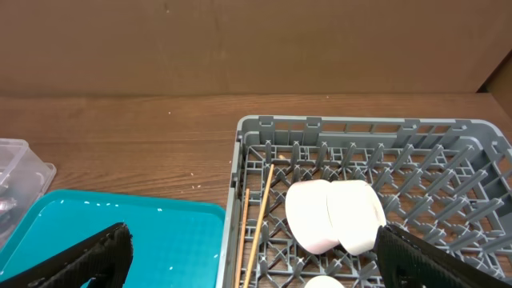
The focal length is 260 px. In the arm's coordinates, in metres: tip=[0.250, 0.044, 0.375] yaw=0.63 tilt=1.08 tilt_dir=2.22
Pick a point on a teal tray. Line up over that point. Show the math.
Teal tray: at (174, 226)
Going straight down, the gripper lands: below the picture
Gap right in the picture: about -0.169 m
Gap up in the picture: about 0.140 m
Picture right, in the arm's axes = (cos(yaw), sin(yaw)) = (cos(0.63), sin(0.63)) = (0.808, 0.589)
Picture up, in the arm's axes = (-sin(yaw), cos(yaw)) = (-0.589, 0.808)
Move = gap right * picture right + gap up * picture up = -0.169 * (0.808, 0.589) + 0.140 * (-0.589, 0.808) = (-0.219, 0.014) m
Goal = tip + move = (0.250, 0.044) + (-0.219, 0.014) = (0.031, 0.058) m
Length of the move = sqrt((-0.219)^2 + 0.014^2) = 0.219 m
Lined up to begin with (within 0.02 m)? 0.219 >= 0.02, so no
